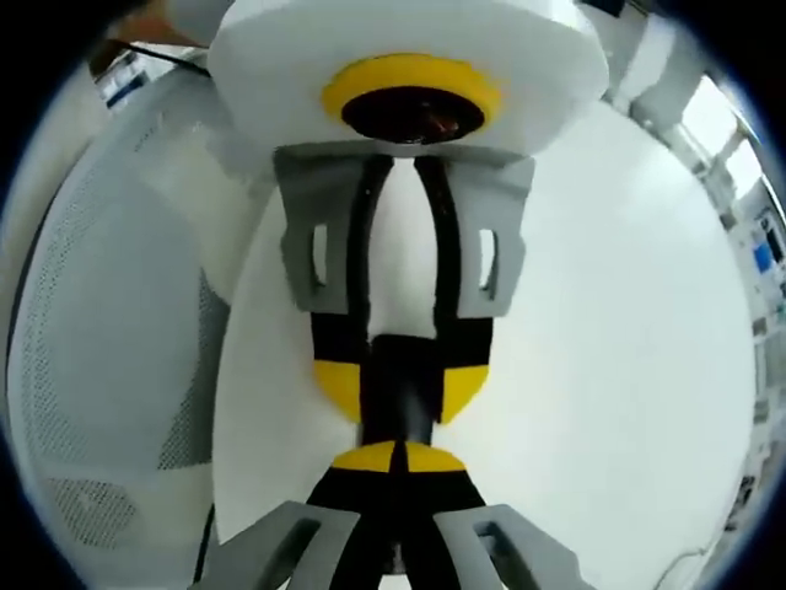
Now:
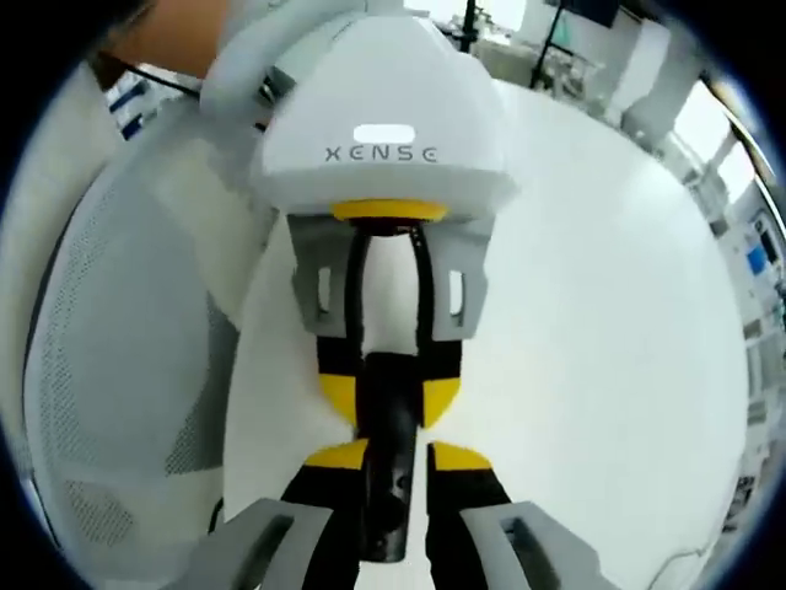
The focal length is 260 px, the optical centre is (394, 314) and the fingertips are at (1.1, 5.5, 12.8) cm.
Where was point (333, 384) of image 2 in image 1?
[332, 374]
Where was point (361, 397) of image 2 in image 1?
[366, 389]
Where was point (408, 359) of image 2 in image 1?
[424, 342]
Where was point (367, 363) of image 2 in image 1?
[374, 347]
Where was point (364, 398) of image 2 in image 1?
[369, 390]
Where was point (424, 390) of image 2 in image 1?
[444, 379]
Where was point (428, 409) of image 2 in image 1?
[447, 402]
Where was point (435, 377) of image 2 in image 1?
[458, 365]
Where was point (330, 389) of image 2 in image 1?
[330, 381]
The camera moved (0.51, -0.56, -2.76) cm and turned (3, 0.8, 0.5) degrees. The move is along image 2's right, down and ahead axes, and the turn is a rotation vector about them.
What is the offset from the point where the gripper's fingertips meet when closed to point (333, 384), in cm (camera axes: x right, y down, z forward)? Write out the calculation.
Match in image 1: (332, 374)
Lens distortion: small
With the camera's turn undone = (332, 374) rotated by (-3, -0.8, -0.5) degrees = (328, 389)
Shift in x = 328 - 333 = -5 px, too small to triangulate
Depth by eye ≈ 13.7 cm
Right of the camera ≈ -3.4 cm
Down from the camera ≈ 3.8 cm
Offset = (right, down, depth) - fingertips = (-3.4, 3.8, 13.7) - (1.1, 5.5, 12.8) = (-4.5, -1.7, 0.9) cm
Would closing now pinch that exact spot? maybe
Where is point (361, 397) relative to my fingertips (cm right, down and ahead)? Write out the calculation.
Match in image 1: (366, 389)
Lens distortion: small
With the camera's turn undone = (366, 389) rotated by (-3, -0.8, -0.5) degrees = (363, 404)
Shift in y = 404 - 397 = 7 px, too small to triangulate
Depth by eye ≈ 14.9 cm
Right of the camera ≈ -2.0 cm
Down from the camera ≈ 4.9 cm
Offset = (right, down, depth) - fingertips = (-2.0, 4.9, 14.9) - (1.1, 5.5, 12.8) = (-3.1, -0.6, 2.1) cm
Would closing now pinch that exact spot? no
